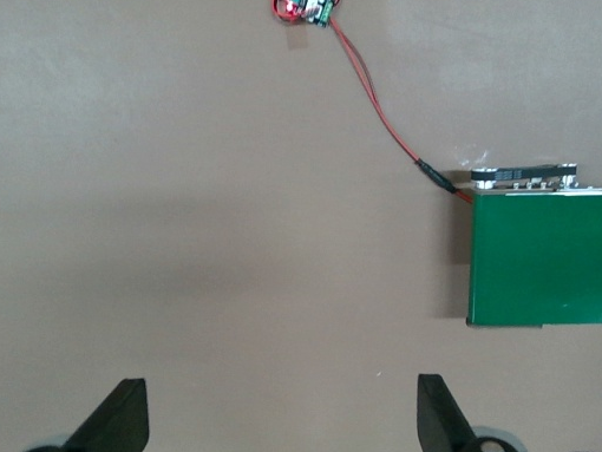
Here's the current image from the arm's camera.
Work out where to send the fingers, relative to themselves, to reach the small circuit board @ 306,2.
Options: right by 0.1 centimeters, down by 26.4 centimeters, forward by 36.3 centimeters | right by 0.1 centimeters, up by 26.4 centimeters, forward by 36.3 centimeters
right by 0.1 centimeters, up by 26.4 centimeters, forward by 36.3 centimeters
